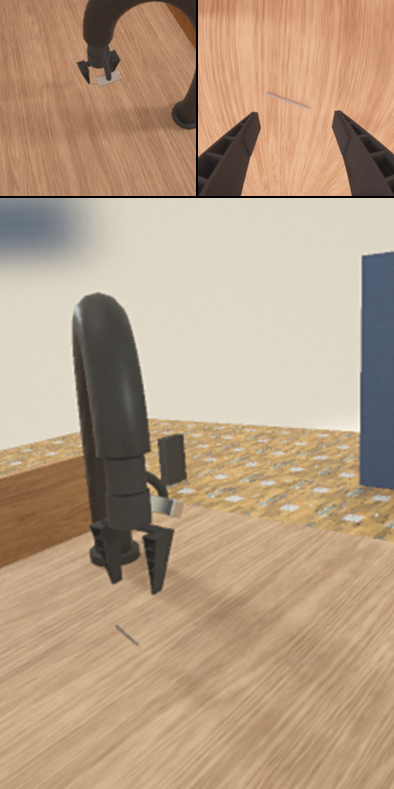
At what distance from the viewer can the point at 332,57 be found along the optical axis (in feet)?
0.46

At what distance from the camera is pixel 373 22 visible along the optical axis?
0.11 metres

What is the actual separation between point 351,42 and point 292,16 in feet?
0.26

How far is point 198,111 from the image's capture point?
178mm

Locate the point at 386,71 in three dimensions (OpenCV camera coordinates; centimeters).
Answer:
(13.7, -4.0, 14.3)

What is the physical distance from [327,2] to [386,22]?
9.0 cm

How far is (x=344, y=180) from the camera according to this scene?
0.939ft

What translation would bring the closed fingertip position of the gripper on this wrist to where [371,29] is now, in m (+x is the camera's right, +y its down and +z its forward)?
(0.100, -0.107, 0.022)

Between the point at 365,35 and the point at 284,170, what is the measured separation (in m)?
0.30

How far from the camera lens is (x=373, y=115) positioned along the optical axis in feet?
0.58

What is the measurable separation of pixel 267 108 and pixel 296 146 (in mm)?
91

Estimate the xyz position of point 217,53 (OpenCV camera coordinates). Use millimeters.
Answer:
(-107, -61, 134)

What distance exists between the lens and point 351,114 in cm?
17.6

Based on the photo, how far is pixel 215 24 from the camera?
0.376ft

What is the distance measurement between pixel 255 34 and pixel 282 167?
0.26 meters

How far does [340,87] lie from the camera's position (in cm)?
15.6

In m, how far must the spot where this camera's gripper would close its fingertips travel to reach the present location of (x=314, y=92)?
0.07

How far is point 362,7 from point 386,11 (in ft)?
0.14

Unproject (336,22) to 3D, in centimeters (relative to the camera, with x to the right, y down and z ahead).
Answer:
(4.9, -8.9, 11.9)

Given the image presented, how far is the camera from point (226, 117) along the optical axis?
181 mm
